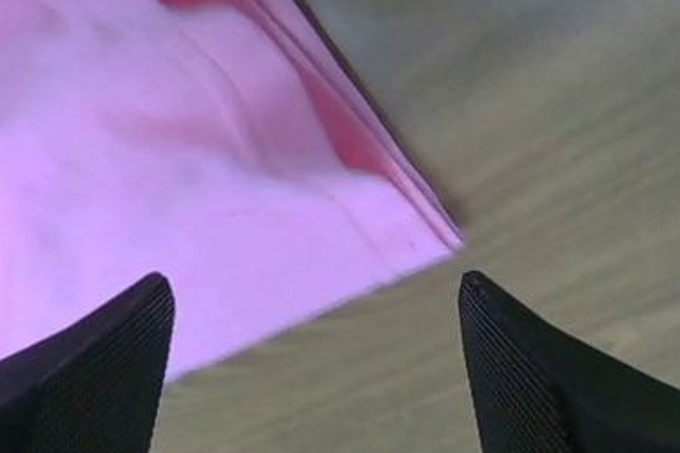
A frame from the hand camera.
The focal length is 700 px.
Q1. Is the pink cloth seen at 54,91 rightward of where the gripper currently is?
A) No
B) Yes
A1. A)

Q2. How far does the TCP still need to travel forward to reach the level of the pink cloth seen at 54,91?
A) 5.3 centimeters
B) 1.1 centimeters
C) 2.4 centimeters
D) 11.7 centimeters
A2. A)

